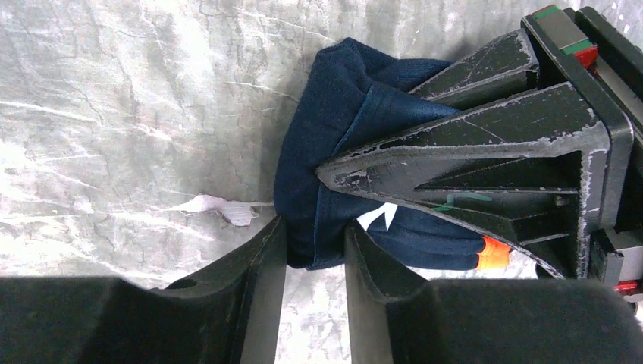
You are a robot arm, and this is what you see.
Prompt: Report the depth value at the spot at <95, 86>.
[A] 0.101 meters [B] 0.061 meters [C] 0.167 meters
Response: A

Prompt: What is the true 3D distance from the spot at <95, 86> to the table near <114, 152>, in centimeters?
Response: 2.2 centimeters

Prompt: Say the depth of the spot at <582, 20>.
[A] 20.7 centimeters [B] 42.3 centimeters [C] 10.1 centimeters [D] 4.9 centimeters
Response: C

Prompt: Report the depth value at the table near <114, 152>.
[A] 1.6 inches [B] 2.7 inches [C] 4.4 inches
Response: C

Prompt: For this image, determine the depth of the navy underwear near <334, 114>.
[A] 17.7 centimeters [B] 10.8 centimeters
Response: B

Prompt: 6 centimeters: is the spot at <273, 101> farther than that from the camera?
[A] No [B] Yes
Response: B

